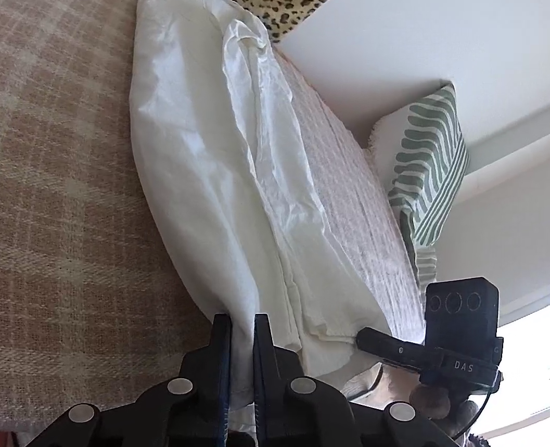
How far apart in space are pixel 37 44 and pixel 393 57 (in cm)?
93.7

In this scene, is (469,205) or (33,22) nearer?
(33,22)

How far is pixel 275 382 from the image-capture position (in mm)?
82

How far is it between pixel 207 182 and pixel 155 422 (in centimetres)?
12.9

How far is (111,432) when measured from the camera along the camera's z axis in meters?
0.06

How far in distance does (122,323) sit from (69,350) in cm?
3.0

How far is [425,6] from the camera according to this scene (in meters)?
0.66

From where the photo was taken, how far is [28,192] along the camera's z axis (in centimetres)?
10.9

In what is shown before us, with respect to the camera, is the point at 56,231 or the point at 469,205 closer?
the point at 56,231

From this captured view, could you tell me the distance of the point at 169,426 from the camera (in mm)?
61

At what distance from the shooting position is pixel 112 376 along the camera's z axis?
0.366 feet

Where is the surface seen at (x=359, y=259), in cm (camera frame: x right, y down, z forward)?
(12.4, 5.2, 45.5)

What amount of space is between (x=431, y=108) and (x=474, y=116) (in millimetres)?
387

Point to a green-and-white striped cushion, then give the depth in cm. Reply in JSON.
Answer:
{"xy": [430, 166], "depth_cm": 98.3}

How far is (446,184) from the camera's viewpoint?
1.20 m

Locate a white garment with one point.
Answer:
(227, 166)

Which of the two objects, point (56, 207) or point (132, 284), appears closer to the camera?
point (56, 207)

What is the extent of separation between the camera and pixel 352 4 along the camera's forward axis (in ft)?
2.12

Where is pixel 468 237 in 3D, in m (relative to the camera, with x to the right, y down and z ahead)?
(1.070, 0.062, 1.534)
